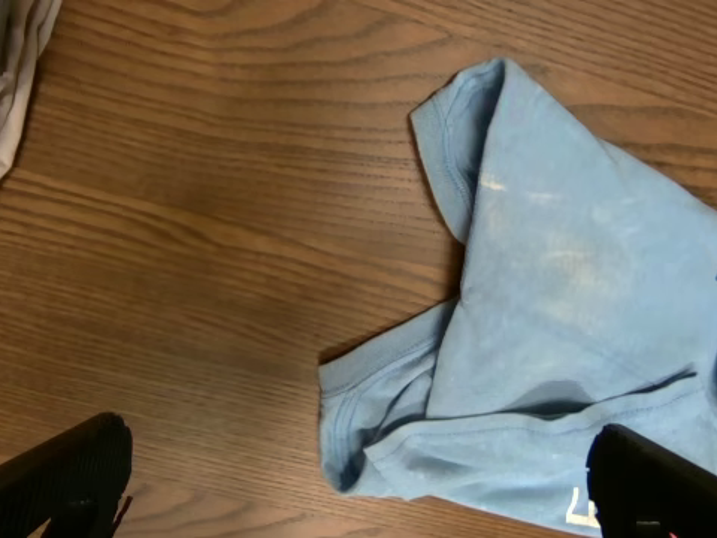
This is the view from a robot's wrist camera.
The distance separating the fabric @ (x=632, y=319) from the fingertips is 222 millimeters.
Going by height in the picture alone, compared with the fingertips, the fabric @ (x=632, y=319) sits higher.
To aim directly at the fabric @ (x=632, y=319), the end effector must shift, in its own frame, down.
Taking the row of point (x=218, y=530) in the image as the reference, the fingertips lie above it.
